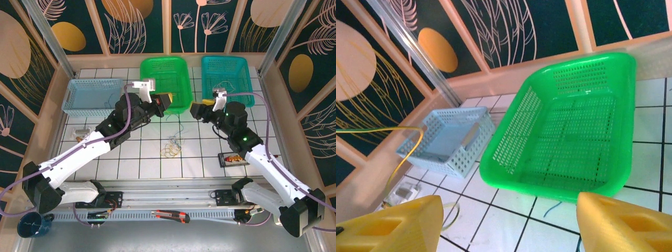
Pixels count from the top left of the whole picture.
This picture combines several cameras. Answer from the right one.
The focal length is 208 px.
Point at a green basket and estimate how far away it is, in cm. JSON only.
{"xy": [572, 131], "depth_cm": 48.8}
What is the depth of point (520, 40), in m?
0.58
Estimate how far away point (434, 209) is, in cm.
8.3
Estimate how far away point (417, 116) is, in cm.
83.0
